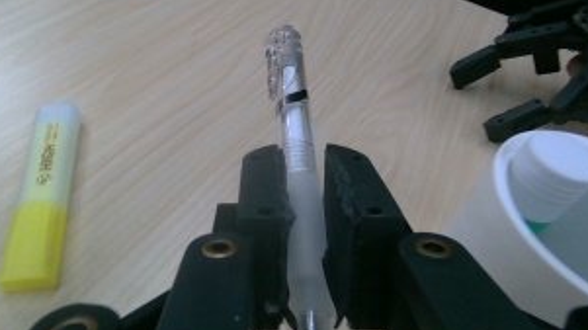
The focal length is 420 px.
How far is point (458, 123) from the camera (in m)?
0.33
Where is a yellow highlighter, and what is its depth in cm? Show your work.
Position in the image: (30, 272)
Edge pixels: (21, 193), (67, 203)
Size in pixels = sqrt((67 - 21)^2 + (203 - 193)^2) = 47 px
True size ≈ 2.3 cm
Depth = focal length * true size / size in pixels = 420 * 2.3 / 47 = 20.6 cm
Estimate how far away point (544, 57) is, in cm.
34.4
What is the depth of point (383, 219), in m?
0.07
